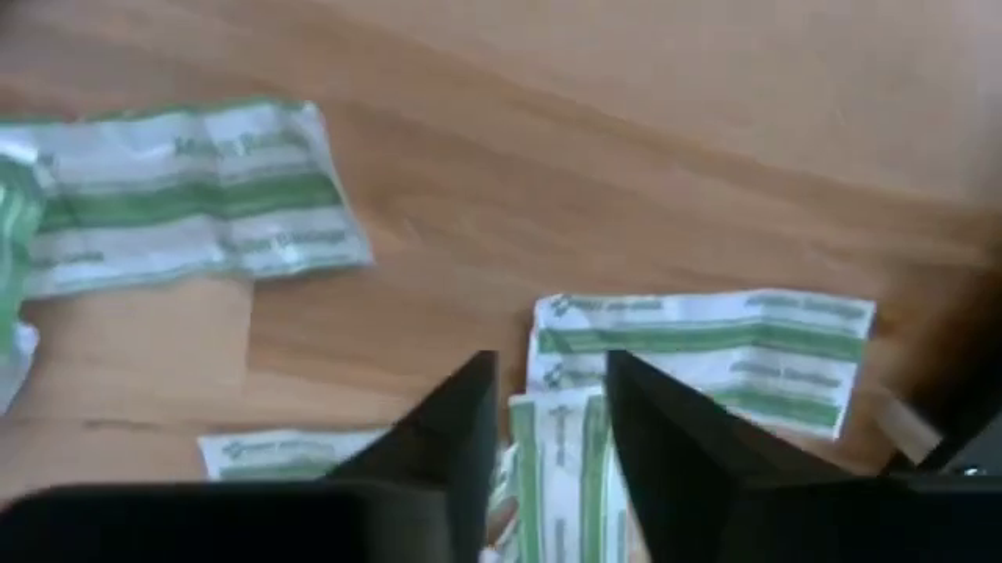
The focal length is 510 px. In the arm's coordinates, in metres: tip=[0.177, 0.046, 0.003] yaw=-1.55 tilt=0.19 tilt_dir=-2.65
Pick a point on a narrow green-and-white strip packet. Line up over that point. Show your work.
Narrow green-and-white strip packet: at (706, 352)
Spot straight below the gripper: (544, 323)
Error right in the image ≈ 0.045 m
Error up in the image ≈ -0.014 m
Image right, in the arm's axes = (cos(yaw), sin(yaw)) = (cos(-1.55), sin(-1.55)) = (0.021, -1.000)
Image up, in the arm's axes = (-sin(yaw), cos(yaw)) = (1.000, 0.021)
Move = error right * image right + error up * image up = 0.045 * (0.021, -1.000) + (-0.014) * (1.000, 0.021) = (-0.013, -0.045) m
Target = tip + move = (0.177, 0.046) + (-0.013, -0.045) = (0.164, 0.001) m
Distance to move = sqrt((-0.013)^2 + (-0.045)^2) = 0.047 m
Lined up already (within 0.02 m)? 0.047 >= 0.02, so no
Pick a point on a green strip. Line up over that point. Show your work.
Green strip: at (551, 468)
Spot straight below the gripper: (544, 323)
Error right in the image ≈ 0.004 m
Error up in the image ≈ -0.052 m
Image right, in the arm's axes = (cos(yaw), sin(yaw)) = (cos(-1.55), sin(-1.55)) = (0.021, -1.000)
Image up, in the arm's axes = (-sin(yaw), cos(yaw)) = (1.000, 0.021)
Move = error right * image right + error up * image up = 0.004 * (0.021, -1.000) + (-0.052) * (1.000, 0.021) = (-0.052, -0.005) m
Target = tip + move = (0.177, 0.046) + (-0.052, -0.005) = (0.125, 0.041) m
Distance to move = sqrt((-0.052)^2 + (-0.005)^2) = 0.052 m
Lined up already (within 0.02 m)? 0.052 >= 0.02, so no
